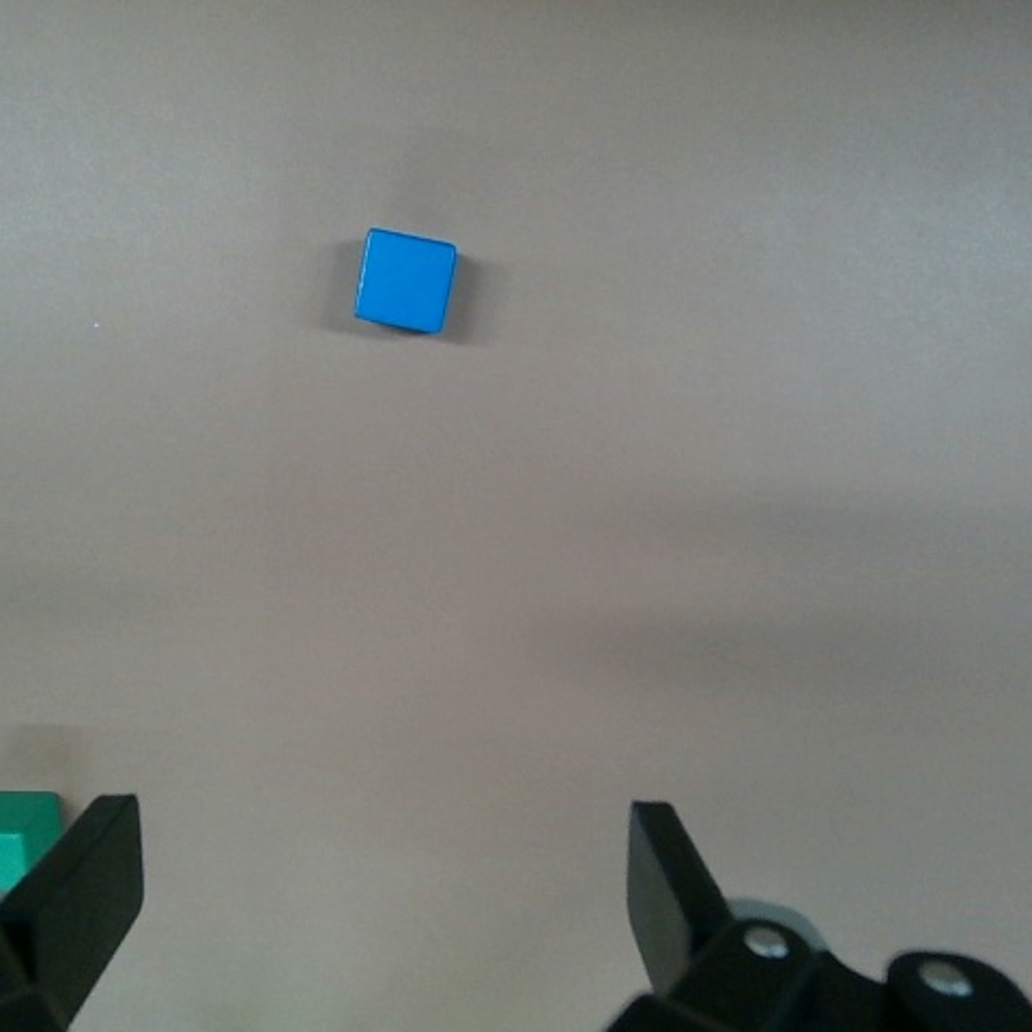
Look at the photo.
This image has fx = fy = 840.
- Rotate this image 180 degrees: would the green cube at <5, 841> then appear higher than the blue block at <405, 282>?
= yes
- If the arm on the image's right takes whichever of the two is further right, which does it take, the blue block at <405, 282> or the green cube at <5, 841>?
= the blue block
- Should I tell a person facing the camera to turn to their left from the blue block at <405, 282> to find the green cube at <5, 841>?
= no
